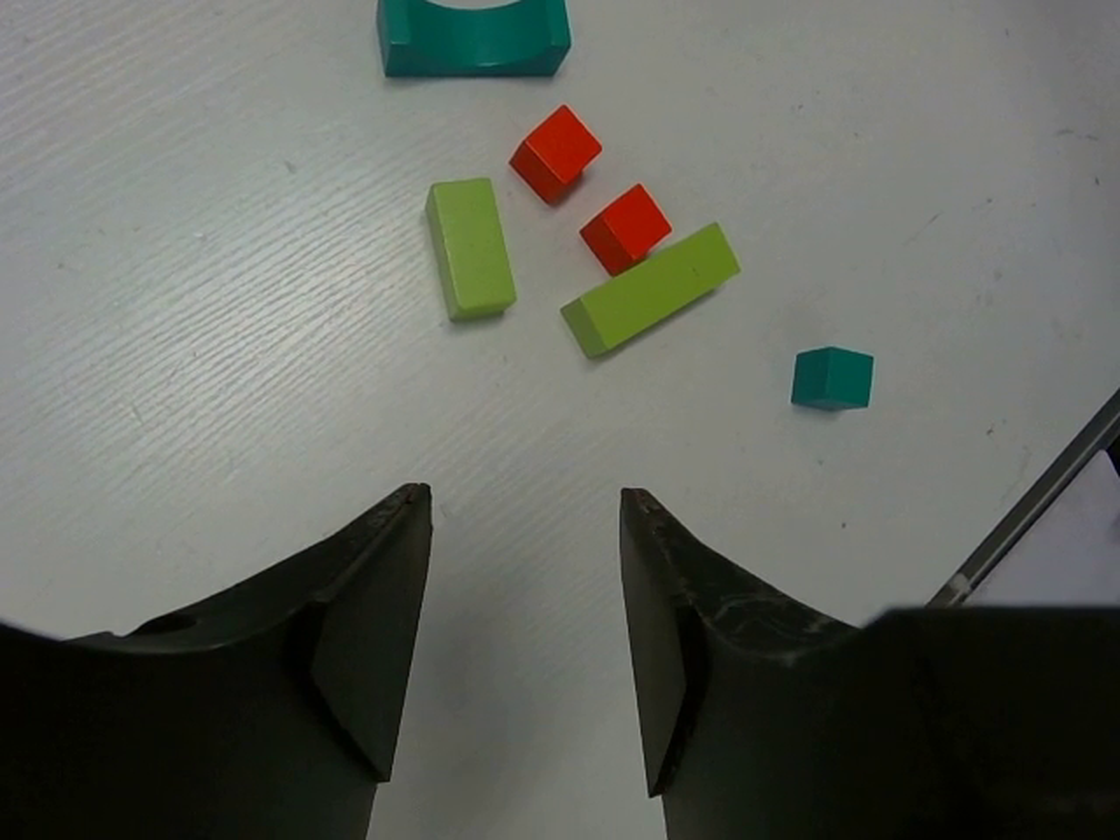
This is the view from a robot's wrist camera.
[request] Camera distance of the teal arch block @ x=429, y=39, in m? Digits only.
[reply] 0.27
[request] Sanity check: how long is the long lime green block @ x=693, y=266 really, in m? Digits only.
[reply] 0.08
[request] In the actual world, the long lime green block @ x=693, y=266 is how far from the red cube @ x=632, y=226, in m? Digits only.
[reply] 0.03
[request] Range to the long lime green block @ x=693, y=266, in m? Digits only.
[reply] 0.30
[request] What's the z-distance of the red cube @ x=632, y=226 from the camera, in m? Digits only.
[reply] 0.29
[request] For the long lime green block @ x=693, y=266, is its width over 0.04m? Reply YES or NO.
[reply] NO
